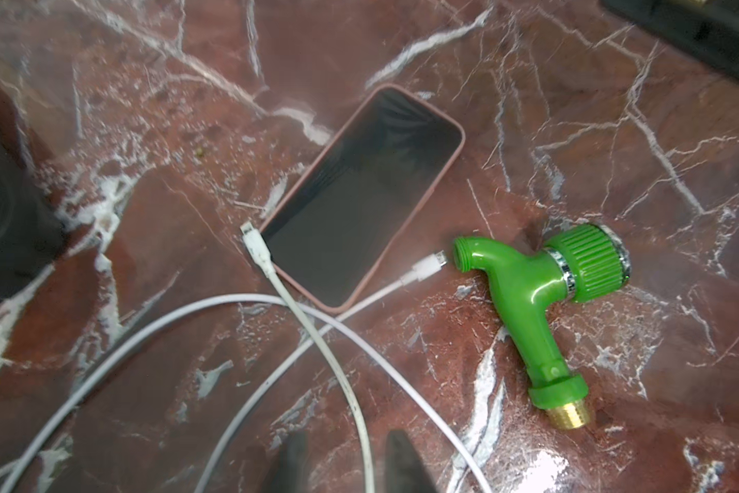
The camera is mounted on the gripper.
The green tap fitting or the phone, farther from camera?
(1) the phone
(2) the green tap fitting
(1) the phone
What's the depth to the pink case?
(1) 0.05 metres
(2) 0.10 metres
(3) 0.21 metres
(3) 0.21 metres
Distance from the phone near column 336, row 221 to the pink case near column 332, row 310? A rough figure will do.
0.05 metres
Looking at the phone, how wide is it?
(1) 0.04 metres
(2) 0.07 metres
(2) 0.07 metres
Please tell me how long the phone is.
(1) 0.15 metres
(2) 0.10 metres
(1) 0.15 metres
